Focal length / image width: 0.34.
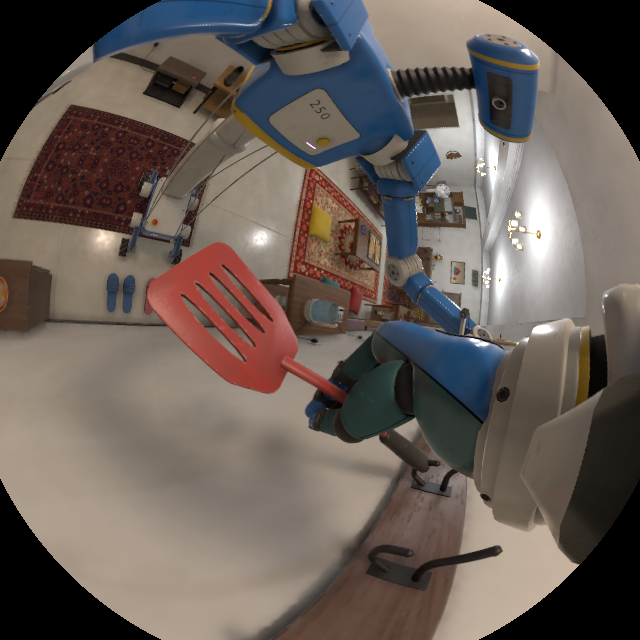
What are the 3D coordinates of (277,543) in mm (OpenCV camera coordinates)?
(-41, 217, 125)

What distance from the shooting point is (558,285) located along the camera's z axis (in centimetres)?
129.8

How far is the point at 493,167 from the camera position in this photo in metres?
3.308

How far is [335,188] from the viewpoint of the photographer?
2853mm

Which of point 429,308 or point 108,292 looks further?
point 108,292

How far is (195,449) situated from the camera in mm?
245

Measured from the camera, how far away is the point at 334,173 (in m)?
2.788

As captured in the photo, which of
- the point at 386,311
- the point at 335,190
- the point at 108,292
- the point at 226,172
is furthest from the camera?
the point at 386,311

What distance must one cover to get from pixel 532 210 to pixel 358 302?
3.372 meters

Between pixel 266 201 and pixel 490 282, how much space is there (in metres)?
7.205

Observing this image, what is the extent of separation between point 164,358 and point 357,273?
11.443 ft

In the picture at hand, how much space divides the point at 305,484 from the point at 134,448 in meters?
0.255

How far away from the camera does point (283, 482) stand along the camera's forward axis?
223mm

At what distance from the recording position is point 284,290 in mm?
2094

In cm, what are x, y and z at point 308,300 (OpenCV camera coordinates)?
(-8.9, -15.0, 165.3)

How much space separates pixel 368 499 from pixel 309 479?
0.084 meters

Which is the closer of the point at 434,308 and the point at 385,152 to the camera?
the point at 385,152

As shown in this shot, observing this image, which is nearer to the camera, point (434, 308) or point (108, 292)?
point (434, 308)

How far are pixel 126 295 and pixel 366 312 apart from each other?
3.962m

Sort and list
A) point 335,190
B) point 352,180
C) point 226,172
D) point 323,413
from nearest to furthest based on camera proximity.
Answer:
1. point 323,413
2. point 226,172
3. point 335,190
4. point 352,180

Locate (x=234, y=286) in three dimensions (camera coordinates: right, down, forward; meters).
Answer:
(-0.057, -0.022, 0.134)

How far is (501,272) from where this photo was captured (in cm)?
406.3

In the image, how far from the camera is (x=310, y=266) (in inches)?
103.43
